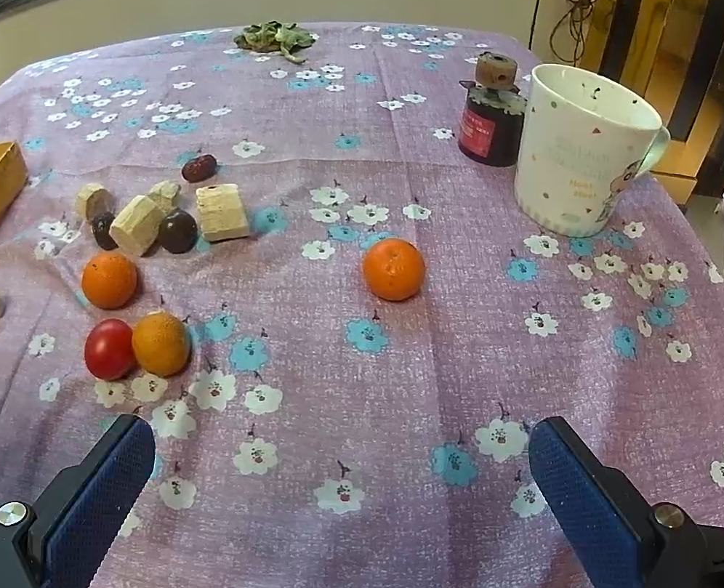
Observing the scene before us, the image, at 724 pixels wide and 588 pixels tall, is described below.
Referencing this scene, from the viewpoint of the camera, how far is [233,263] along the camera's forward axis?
0.882 ft

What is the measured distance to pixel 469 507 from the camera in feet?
0.591

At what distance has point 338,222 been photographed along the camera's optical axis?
0.302m

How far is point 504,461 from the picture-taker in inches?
7.69

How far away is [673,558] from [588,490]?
0.027 meters

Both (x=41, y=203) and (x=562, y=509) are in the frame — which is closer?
(x=562, y=509)

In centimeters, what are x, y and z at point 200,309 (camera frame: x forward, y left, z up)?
(24.3, 9.2, -0.9)

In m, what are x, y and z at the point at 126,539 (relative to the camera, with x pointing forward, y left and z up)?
(0.156, 0.103, -0.110)

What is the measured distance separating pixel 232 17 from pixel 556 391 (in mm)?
1319

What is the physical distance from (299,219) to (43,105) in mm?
441

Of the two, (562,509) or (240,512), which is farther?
(240,512)

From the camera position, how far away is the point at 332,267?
270 mm

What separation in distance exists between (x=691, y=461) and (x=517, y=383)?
0.393ft

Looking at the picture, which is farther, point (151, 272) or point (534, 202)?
point (534, 202)

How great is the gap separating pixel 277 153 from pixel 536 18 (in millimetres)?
1295

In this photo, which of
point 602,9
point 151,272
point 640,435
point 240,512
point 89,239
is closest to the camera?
point 240,512

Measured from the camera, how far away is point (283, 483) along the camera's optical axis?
0.184 meters

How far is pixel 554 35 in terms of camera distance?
1.202 metres

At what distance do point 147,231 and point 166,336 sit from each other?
0.314 ft

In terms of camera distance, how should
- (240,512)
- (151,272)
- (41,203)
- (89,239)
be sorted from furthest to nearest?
(41,203) > (89,239) > (151,272) > (240,512)

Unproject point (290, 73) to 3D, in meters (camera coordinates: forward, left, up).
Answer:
(0.480, 0.083, 0.262)

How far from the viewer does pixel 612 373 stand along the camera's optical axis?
0.742 feet

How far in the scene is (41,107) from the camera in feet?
1.412
